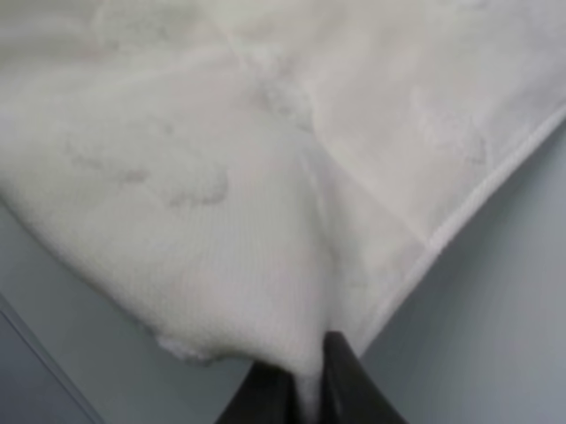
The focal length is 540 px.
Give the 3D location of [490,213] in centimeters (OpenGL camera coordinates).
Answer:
(8.7, 0.0, -23.1)

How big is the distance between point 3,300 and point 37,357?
1.18 inches

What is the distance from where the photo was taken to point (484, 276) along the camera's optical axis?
0.771 feet

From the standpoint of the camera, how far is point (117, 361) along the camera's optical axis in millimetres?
245

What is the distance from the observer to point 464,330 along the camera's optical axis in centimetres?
23.9

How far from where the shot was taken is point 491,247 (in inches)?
9.17

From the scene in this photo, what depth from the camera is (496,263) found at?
0.768ft

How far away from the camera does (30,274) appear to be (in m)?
0.24

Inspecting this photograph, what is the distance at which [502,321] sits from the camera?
23.9 cm

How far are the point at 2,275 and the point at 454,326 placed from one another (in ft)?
0.66

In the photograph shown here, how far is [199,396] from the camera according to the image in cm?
24.6

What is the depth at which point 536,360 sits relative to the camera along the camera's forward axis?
24.1cm

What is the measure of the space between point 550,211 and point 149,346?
18.4 centimetres

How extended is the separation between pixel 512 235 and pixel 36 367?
219 mm

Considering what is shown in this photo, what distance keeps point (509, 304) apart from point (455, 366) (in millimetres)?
36

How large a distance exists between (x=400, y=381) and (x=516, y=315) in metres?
0.06

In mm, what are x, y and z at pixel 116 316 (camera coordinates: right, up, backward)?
(-75, -46, -242)

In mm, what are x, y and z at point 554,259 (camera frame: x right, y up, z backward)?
(115, -19, -234)
